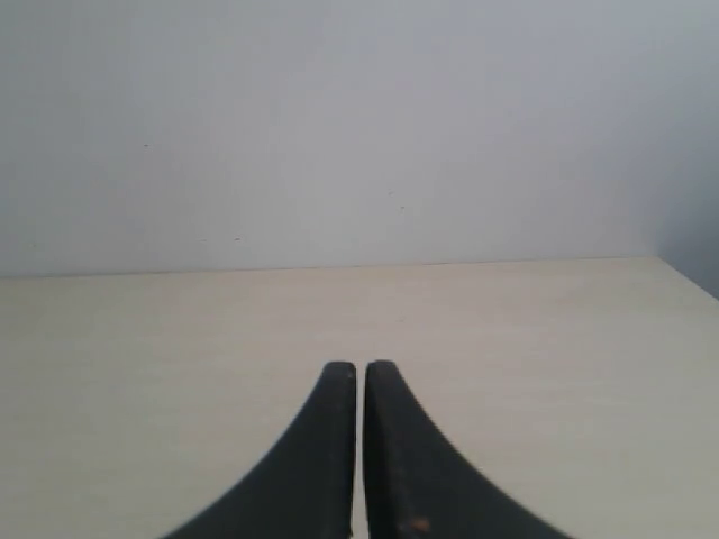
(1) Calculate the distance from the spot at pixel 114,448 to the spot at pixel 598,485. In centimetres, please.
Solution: Approximately 33.1 centimetres.
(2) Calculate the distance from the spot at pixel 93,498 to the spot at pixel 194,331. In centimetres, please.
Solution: Approximately 19.8 centimetres.
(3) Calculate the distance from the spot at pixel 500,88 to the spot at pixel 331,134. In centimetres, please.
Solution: Approximately 17.5 centimetres.
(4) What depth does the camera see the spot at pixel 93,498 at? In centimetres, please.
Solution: Depth: 35.9 centimetres.
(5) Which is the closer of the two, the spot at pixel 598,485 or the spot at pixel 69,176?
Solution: The spot at pixel 598,485 is closer to the camera.
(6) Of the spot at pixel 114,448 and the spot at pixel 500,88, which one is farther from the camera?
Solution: The more distant is the spot at pixel 500,88.
